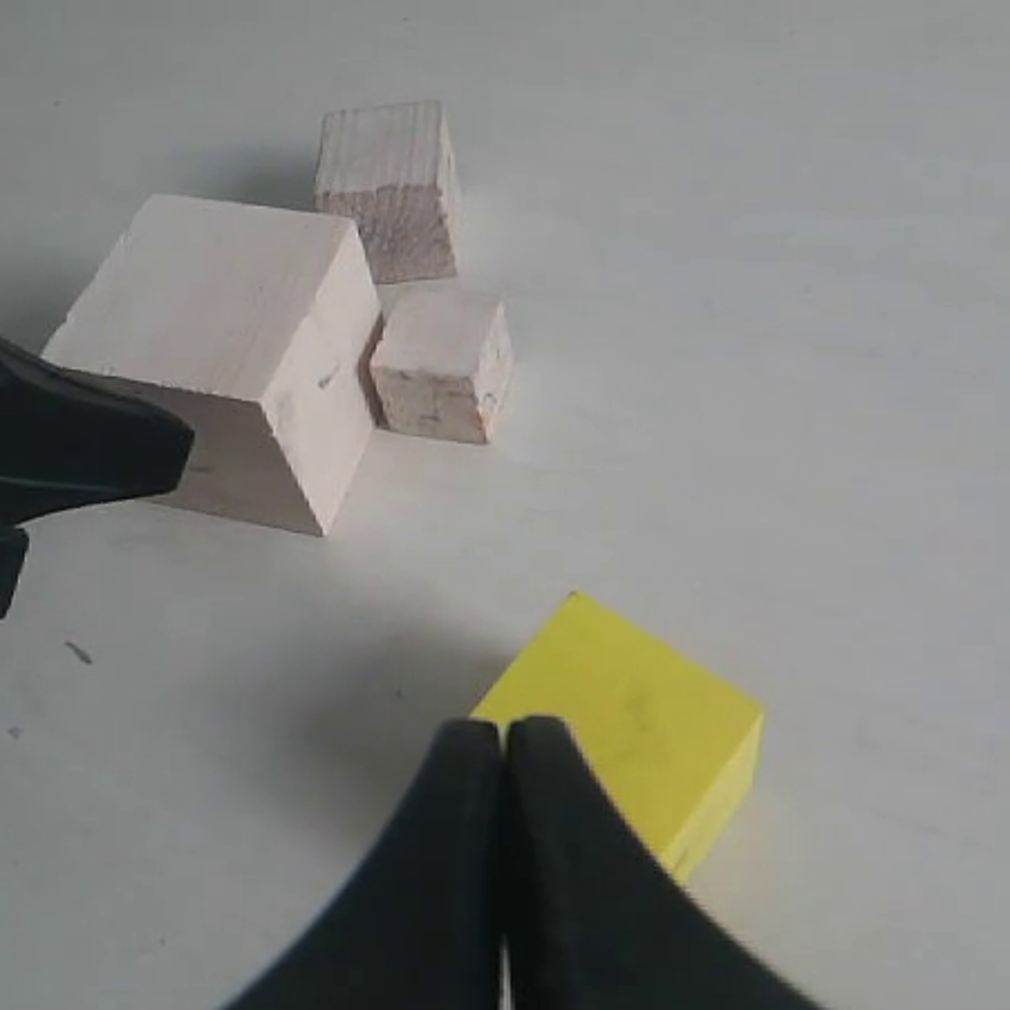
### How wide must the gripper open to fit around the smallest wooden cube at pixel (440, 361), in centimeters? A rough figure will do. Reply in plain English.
Maybe 5 cm.

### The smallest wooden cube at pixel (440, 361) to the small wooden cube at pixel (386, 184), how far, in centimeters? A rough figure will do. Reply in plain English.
That's roughly 8 cm.

